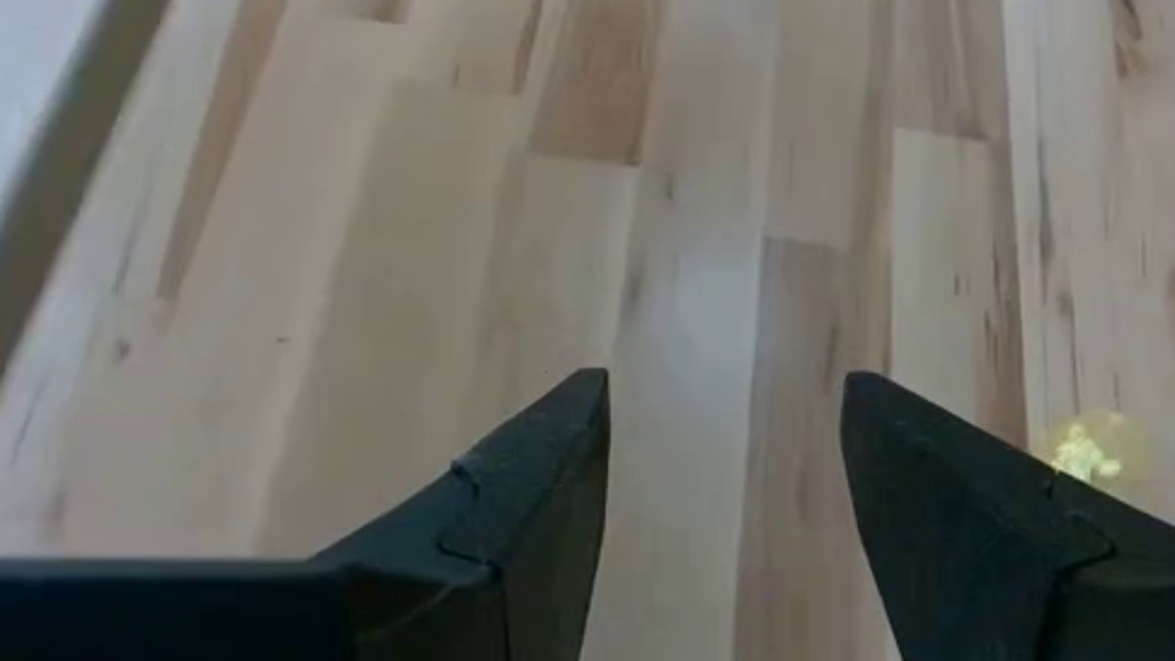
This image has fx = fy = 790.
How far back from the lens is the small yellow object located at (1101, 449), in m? 0.235
